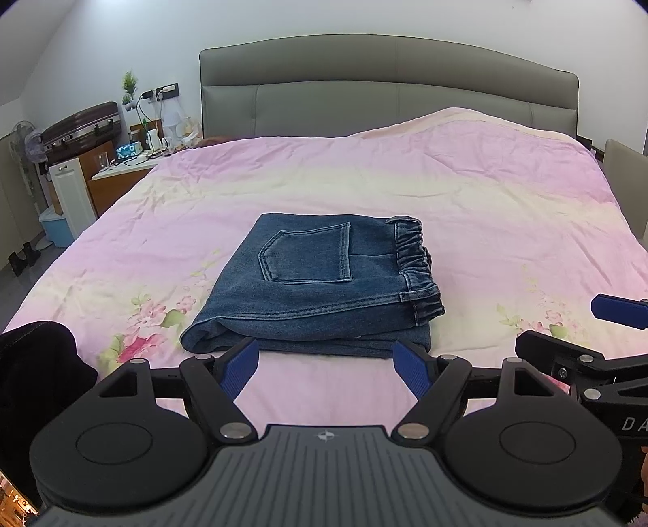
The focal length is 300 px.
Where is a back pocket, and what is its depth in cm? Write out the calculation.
Pixel: (304, 257)
Edge pixels: (258, 255), (347, 252)
Size in the image = sqrt((347 - 258)**2 + (255 - 252)**2) = 89 px
True size ~ 13.7 cm
Depth = focal length * true size / size in the image = 300 * 13.7 / 89 = 46.2 cm
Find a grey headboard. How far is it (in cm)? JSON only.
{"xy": [318, 84], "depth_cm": 124.8}
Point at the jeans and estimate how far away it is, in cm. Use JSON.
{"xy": [307, 284], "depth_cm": 39.4}
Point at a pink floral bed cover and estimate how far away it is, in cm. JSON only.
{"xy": [527, 233], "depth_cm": 60.2}
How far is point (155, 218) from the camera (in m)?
0.695
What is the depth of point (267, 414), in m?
0.302
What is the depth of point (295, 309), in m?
0.368
